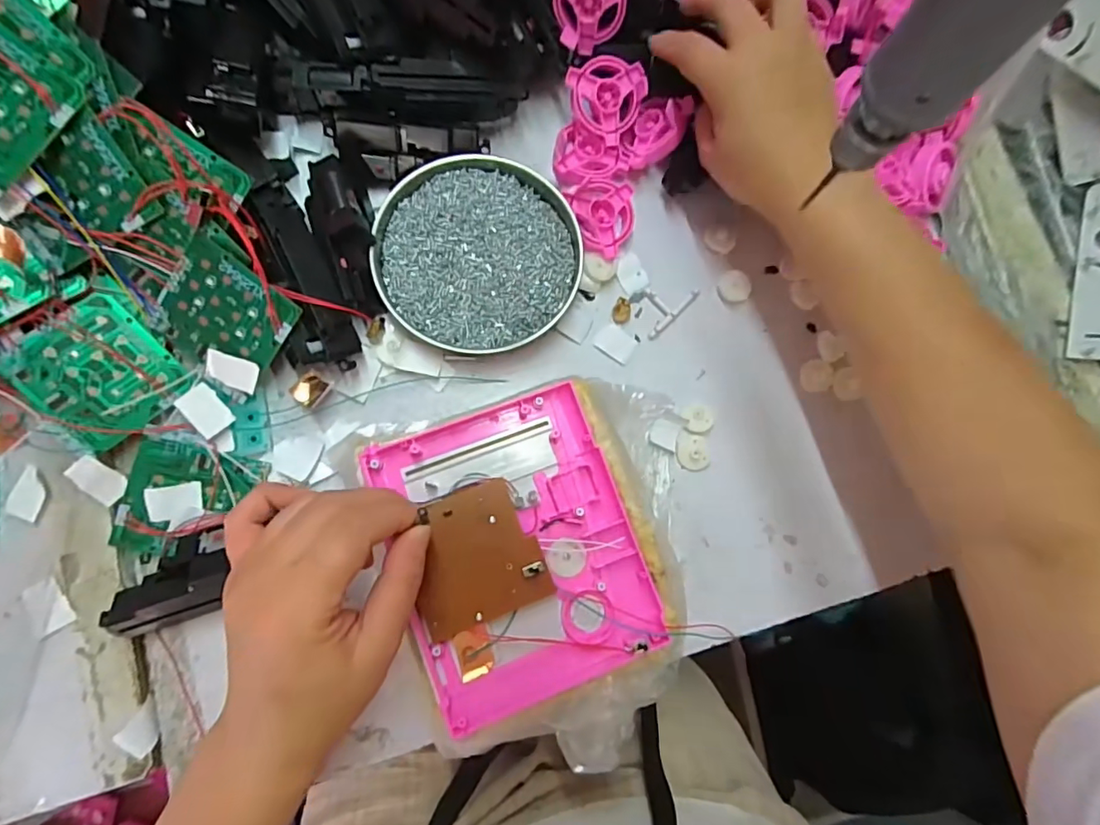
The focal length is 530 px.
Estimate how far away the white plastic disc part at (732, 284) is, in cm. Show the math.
Endpoints: (716, 287), (751, 287)
Actual size ≈ 2.5 cm
Size in the image = 751 - 716 = 35 px
Distance from the camera = focal length · actual size / size in the image = 530 · 2.5 / 35 = 37.9 cm
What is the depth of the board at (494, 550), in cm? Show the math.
Endpoints: (416, 611), (544, 554)
Actual size ≈ 8.0 cm
Size in the image = √((544 - 416)² + (611 - 554)²) = 140 px
Distance from the camera = focal length · actual size / size in the image = 530 · 8.0 / 140 = 30.3 cm
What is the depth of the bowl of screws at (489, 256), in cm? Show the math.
Endpoints: (369, 254), (583, 254)
Actual size ≈ 14.3 cm
Size in the image = 583 - 369 = 214 px
Distance from the camera = focal length · actual size / size in the image = 530 · 14.3 / 214 = 35.4 cm
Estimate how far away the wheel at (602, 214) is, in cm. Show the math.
Endpoints: (604, 178), (604, 259)
Actual size ≈ 5.6 cm
Size in the image = 259 - 178 = 81 px
Distance from the camera = focal length · actual size / size in the image = 530 · 5.6 / 81 = 36.6 cm
